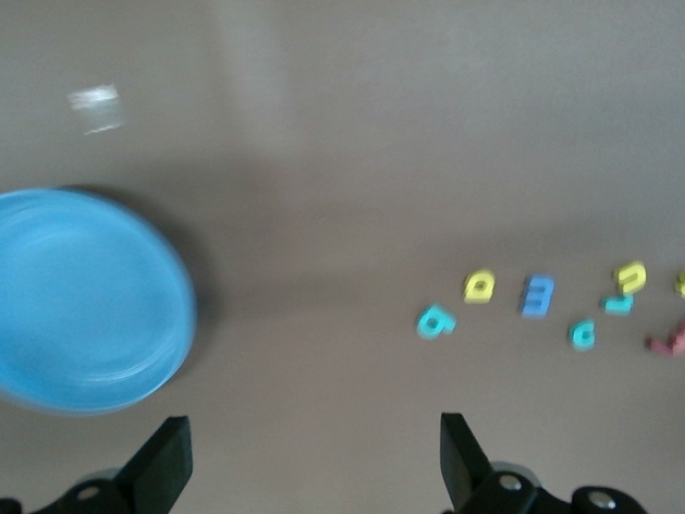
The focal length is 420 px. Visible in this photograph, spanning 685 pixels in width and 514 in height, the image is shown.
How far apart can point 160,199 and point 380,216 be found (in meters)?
0.18

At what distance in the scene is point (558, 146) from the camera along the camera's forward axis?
1.143 ft

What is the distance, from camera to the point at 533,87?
0.33m

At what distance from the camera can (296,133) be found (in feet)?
1.09

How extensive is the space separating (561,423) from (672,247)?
20.7 centimetres

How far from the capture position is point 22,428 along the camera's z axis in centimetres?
40.7

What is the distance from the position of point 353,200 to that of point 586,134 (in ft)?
0.66

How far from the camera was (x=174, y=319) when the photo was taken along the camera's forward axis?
0.37 metres

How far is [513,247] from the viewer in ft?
1.23

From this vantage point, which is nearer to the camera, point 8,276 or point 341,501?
point 8,276

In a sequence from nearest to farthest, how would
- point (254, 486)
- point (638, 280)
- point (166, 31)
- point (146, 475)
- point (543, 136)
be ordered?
point (146, 475) → point (166, 31) → point (543, 136) → point (638, 280) → point (254, 486)

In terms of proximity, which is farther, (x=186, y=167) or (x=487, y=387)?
(x=487, y=387)

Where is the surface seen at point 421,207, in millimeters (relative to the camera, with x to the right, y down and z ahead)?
(68, -42, 359)

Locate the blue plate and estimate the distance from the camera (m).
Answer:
(84, 303), 0.364 m

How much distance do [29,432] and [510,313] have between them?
1.576 ft

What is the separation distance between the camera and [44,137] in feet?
1.06

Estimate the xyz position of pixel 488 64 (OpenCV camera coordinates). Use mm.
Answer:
(113, -148, 325)

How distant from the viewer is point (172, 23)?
30.4 cm
